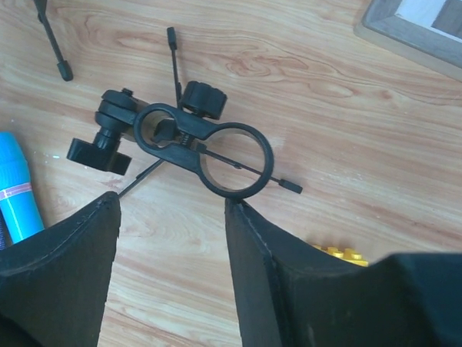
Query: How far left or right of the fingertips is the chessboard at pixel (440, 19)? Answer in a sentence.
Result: That's 236 mm to the right.
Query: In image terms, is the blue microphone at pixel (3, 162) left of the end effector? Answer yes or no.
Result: yes
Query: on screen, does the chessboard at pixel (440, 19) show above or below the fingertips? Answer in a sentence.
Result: The chessboard at pixel (440, 19) appears above the fingertips in the picture.
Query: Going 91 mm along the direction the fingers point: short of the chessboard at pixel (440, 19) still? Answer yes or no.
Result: yes
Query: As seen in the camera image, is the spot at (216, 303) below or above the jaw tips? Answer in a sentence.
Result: The spot at (216, 303) appears below the jaw tips in the camera image.
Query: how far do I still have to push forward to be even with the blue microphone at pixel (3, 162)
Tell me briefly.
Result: Roughly 134 mm ahead of the tips.
